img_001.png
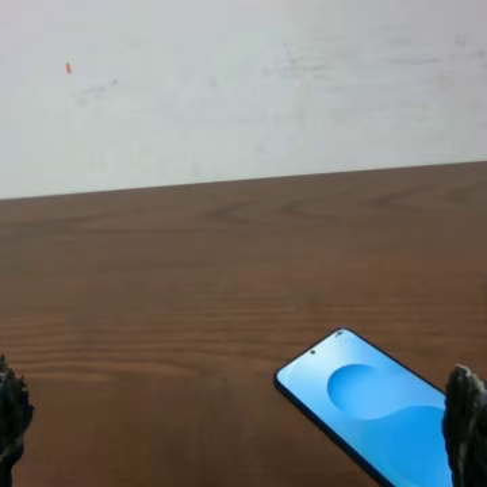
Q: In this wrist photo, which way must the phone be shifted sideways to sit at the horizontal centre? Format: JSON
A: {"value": "left"}
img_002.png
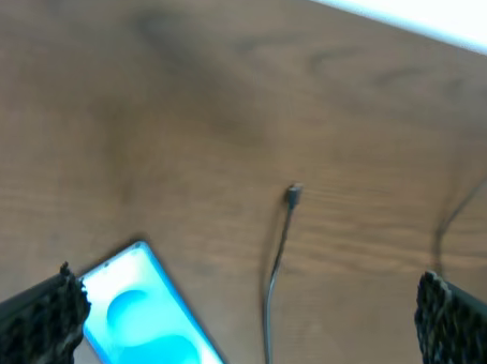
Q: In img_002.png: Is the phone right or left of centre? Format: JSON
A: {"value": "left"}
